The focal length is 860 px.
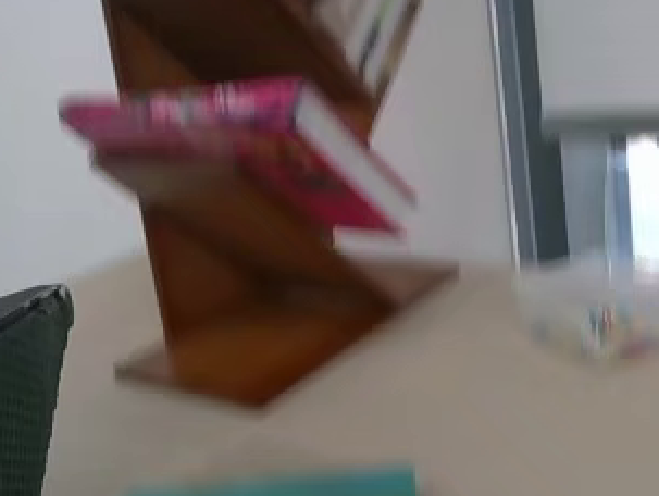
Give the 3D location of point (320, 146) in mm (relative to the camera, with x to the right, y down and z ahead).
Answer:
(-5, -62, 529)

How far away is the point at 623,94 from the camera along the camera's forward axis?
90.4 cm

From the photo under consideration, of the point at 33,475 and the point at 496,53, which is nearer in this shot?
the point at 33,475

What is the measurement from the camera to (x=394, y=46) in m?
0.700

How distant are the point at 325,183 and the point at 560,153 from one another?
50.9cm

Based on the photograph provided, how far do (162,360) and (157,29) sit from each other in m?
0.265

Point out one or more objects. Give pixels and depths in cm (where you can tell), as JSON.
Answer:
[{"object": "pink book", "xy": [240, 135], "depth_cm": 53.6}, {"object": "bookshelf", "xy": [257, 331]}]

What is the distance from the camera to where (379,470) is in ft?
1.538

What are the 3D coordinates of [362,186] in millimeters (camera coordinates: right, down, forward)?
(22, -40, 567)

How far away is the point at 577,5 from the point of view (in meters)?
0.902

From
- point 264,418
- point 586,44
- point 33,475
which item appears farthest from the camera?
point 586,44

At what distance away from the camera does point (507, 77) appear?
0.957 meters

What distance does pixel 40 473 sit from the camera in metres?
0.091

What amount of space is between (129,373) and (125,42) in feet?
0.866

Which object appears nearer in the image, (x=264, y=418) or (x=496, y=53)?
(x=264, y=418)

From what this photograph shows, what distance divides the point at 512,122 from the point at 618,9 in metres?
0.164

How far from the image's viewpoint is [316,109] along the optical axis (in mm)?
516

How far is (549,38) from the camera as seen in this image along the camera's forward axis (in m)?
0.930
